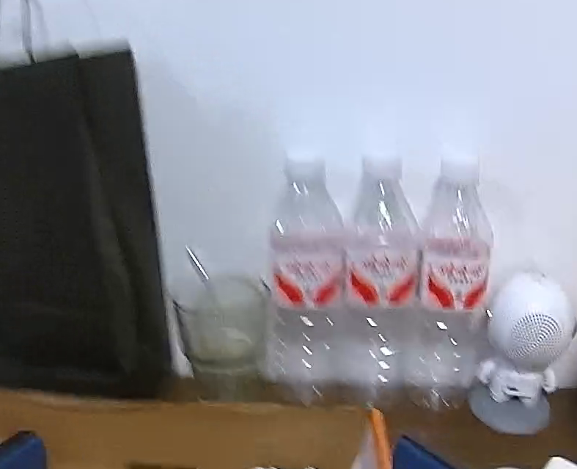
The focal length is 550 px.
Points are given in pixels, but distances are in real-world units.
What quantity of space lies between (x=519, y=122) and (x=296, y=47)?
0.20 metres

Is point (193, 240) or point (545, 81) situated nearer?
point (545, 81)

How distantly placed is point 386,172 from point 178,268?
21.8 cm

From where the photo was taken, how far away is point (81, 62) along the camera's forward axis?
0.35 m

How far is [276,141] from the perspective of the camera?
0.47m

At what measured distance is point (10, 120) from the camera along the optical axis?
0.37 m

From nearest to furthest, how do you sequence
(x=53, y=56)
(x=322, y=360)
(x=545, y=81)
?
(x=53, y=56) → (x=545, y=81) → (x=322, y=360)

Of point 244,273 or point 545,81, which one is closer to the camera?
point 545,81

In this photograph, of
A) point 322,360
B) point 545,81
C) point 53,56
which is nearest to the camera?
point 53,56

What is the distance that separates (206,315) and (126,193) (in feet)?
0.44

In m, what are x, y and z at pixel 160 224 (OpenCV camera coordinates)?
(-0.120, -0.010, 0.505)

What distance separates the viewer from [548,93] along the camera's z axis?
42.7cm

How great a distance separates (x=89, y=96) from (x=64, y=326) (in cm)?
19.0

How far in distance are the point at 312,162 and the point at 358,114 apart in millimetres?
63

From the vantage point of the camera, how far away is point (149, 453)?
1.269 feet

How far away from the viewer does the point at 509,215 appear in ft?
1.53

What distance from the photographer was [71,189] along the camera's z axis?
38.0 centimetres

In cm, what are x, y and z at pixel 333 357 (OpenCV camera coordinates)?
(4.3, 11.2, 49.4)

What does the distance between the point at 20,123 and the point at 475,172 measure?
35.6cm

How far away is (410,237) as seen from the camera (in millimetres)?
439

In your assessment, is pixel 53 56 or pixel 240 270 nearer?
pixel 53 56

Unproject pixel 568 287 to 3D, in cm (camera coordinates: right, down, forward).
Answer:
(27.4, 4.2, 48.1)

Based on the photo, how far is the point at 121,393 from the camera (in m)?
0.43
